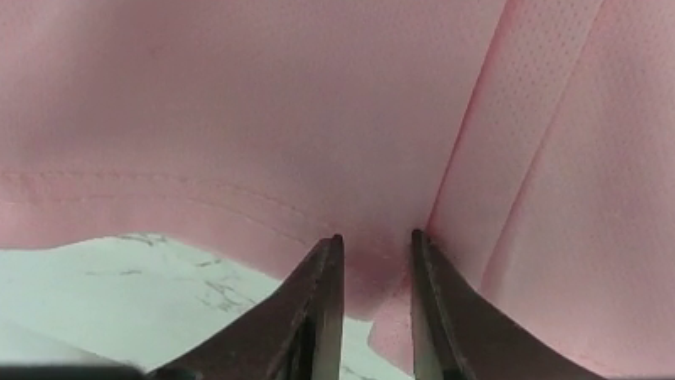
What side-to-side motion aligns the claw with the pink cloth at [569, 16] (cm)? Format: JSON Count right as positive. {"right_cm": 3.6}
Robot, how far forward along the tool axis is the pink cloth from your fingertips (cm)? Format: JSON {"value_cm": 1.6}
